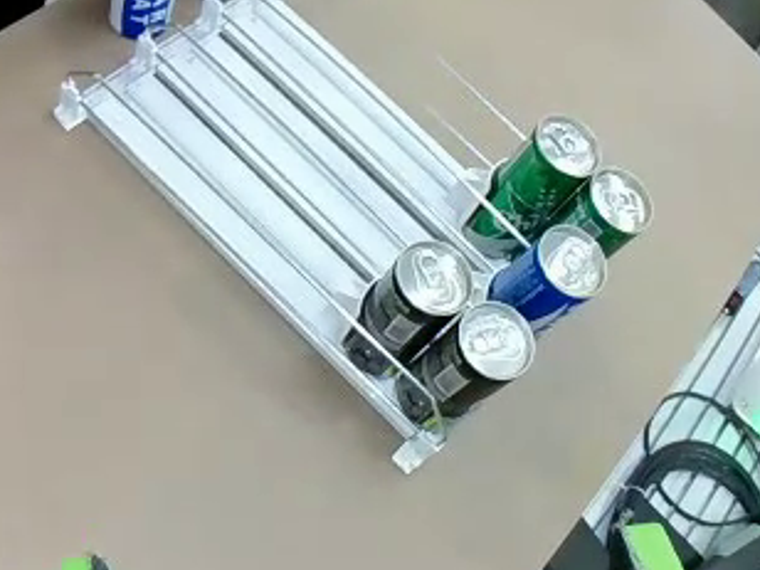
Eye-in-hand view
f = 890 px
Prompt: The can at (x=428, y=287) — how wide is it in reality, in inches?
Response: 1.9 inches

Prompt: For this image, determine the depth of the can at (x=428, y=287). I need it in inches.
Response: 21.3 inches

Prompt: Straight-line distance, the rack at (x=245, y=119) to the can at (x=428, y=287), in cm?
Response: 24.3 centimetres

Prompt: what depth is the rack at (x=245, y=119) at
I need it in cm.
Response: 70.3 centimetres

